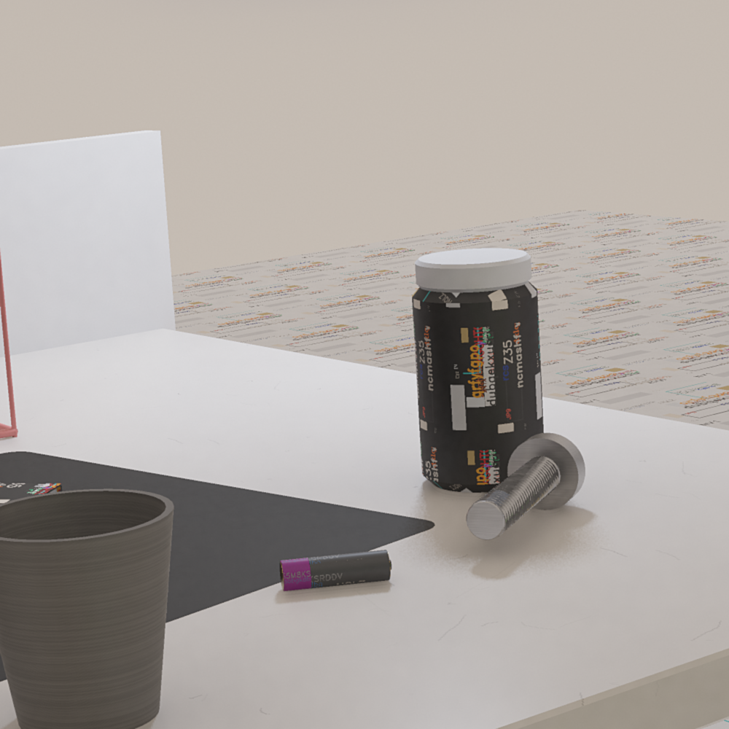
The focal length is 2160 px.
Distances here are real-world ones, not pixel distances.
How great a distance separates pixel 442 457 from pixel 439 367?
4.9 centimetres

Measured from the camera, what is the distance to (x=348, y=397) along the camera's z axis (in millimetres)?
1424

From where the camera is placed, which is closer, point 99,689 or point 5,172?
point 99,689

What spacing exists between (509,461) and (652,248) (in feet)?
17.39

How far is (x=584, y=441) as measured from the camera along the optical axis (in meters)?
1.26

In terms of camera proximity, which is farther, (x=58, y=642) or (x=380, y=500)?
(x=380, y=500)

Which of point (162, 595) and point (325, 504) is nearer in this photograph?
point (162, 595)

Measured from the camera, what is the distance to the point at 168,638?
93.5 centimetres

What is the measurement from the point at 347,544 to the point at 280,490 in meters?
0.12

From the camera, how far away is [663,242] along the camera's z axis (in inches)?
254.43

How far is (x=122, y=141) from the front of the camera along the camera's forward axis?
5.586 ft

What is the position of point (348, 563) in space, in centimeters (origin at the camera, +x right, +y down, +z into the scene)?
(-0.8, 9.1, 99.2)

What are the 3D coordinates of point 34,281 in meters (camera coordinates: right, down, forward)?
(-0.255, -0.065, 1.668)

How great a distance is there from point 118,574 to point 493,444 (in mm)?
378

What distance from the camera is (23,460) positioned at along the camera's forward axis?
1.30m

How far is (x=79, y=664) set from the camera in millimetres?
807

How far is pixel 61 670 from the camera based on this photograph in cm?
80.8
